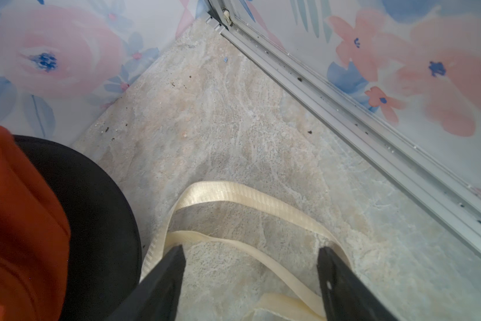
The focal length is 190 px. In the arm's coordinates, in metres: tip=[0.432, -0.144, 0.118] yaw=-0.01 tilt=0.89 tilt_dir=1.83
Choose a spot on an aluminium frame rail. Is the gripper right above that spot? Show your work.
Aluminium frame rail: at (380, 141)
Going straight down, the gripper lands at: (288, 244)
Gap right in the picture ≈ 0.109 m
Gap up in the picture ≈ 0.104 m
Picture right, in the arm's axes = (cos(yaw), sin(yaw)) = (cos(-0.01), sin(-0.01)) = (1.000, -0.010)
Picture up, in the arm's axes = (-sin(yaw), cos(yaw)) = (0.010, 1.000)
Move = gap right × picture right + gap up × picture up = 0.109 × (1.000, -0.010) + 0.104 × (0.010, 1.000) = (0.110, 0.103) m
Goal = tip + move = (0.432, -0.144) + (0.110, 0.103) = (0.542, -0.041) m
Length of the move = √(0.110² + 0.103²) = 0.151 m
Lined up (within 0.02 m)? 0.151 ≥ 0.02, so no
